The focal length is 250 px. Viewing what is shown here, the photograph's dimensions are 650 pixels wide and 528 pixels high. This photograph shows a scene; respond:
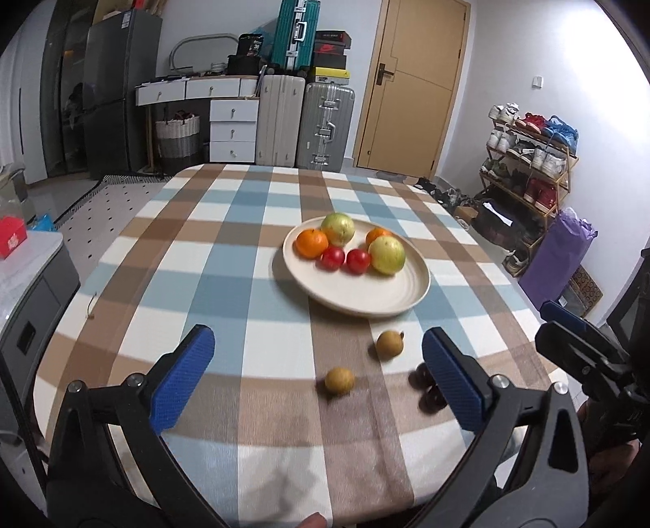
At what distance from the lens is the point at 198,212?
0.40 meters

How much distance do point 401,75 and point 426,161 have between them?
981mm

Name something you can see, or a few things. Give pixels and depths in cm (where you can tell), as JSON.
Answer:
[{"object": "door", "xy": [410, 85], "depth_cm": 188.3}, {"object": "shoe rack", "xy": [527, 162]}, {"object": "purple bag", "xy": [560, 251]}, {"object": "dark cabinet", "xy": [110, 89]}, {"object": "table", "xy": [228, 260], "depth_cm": 31.7}, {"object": "cream plate", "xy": [357, 291], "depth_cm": 30.4}]

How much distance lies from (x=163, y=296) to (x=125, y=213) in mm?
1376

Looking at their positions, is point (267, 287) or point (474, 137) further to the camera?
point (474, 137)

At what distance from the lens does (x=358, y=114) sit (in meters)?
2.05

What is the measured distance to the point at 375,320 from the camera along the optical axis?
273mm

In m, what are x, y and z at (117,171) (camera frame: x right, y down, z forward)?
(-1.656, -0.689, 1.491)

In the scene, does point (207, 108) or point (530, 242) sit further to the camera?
point (207, 108)

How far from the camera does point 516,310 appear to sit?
0.32 m

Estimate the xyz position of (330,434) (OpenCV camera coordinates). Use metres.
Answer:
(0.010, 0.145, 0.164)

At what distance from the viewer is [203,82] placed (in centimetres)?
129.0

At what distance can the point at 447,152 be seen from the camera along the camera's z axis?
2.31 metres

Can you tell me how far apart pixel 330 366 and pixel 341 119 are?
5.706ft

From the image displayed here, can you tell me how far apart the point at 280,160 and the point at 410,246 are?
160.3 centimetres

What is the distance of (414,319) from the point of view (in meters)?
0.28

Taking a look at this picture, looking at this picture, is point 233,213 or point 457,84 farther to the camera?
point 457,84

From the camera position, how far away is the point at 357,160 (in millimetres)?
2341
